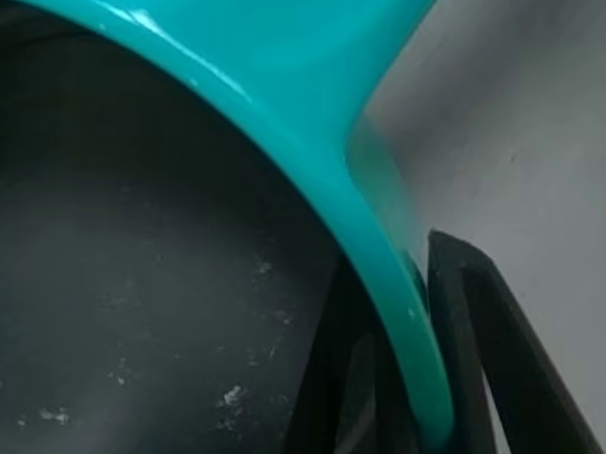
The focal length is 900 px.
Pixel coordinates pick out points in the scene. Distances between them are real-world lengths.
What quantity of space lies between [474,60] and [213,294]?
0.214 feet

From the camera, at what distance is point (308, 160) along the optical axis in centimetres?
8.6

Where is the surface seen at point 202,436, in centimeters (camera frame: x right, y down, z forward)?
(-1.8, 3.9, 16.4)

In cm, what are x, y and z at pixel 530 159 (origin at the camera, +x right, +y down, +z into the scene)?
(4.3, -1.3, 17.1)

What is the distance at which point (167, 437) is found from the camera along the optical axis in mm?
165

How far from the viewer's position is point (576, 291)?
0.173 meters

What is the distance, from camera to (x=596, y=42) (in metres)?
0.166

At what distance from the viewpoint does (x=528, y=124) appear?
17.0 centimetres

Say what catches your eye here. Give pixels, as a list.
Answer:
- saucepan [286, 29]

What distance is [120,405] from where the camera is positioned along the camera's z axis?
16.4 centimetres

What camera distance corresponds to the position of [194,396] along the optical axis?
162 mm

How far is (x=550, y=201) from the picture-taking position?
0.171 meters
